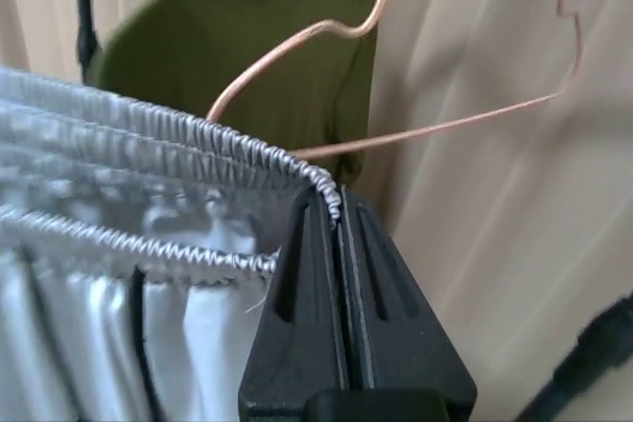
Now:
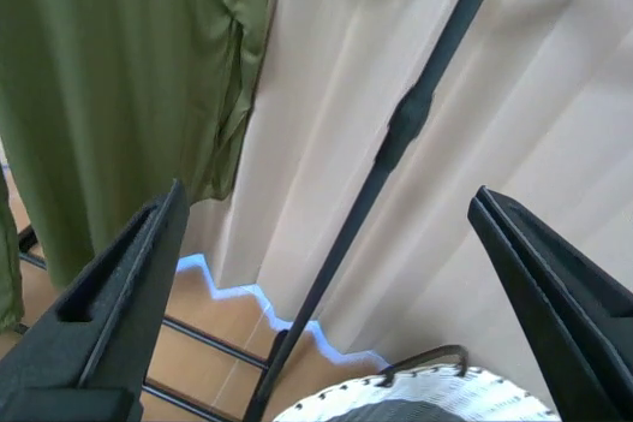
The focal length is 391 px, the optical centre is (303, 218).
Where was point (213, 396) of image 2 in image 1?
out of view
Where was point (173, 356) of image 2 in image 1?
out of view
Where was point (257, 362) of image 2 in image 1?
out of view
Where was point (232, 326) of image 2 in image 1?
out of view
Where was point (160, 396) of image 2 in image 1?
out of view
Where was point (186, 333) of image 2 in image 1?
out of view
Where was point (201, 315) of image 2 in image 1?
out of view
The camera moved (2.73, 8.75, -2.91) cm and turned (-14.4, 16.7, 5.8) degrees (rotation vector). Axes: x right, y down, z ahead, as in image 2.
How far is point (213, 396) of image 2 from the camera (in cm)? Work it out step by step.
Match in image 1: out of view, so can't triangulate
Estimated depth ≈ 87.4 cm
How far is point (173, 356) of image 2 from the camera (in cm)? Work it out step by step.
Match in image 1: out of view, so can't triangulate
Estimated depth ≈ 90.7 cm
